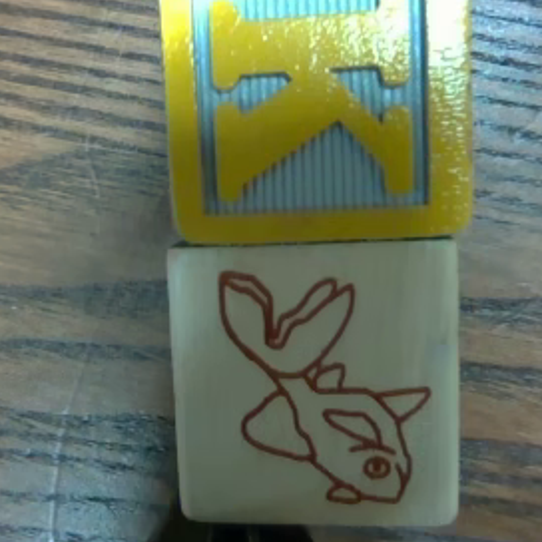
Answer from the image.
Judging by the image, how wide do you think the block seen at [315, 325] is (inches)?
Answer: 1.1in
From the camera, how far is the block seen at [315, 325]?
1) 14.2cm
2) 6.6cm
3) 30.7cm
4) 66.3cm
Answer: 2)
